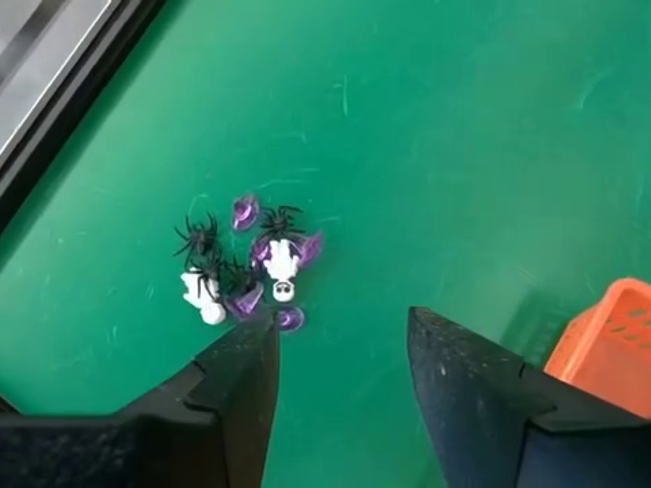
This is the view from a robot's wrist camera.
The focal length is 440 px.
Find the distance between point x=48, y=194 and the camera. A rough figure will do. Answer: 28 cm
Camera-to-point x=54, y=189 range? A rough figure will do. Answer: 28 cm
distance point x=482, y=366 and point x=54, y=189
A rough figure will do. Answer: 30 cm
